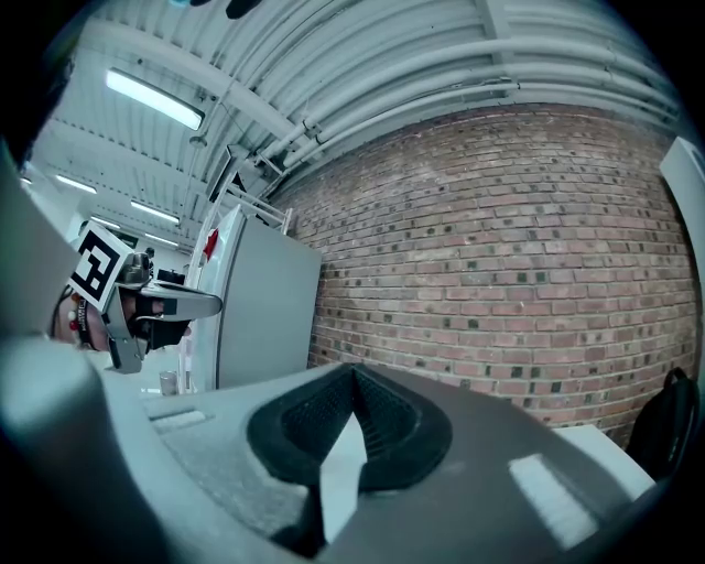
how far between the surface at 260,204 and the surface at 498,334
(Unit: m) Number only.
1.724
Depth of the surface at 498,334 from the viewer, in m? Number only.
0.497
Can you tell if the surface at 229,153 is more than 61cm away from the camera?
Yes.
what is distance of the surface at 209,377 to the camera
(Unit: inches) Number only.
19.4
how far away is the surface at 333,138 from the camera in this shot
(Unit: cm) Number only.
112.8
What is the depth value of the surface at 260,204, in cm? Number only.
122.1
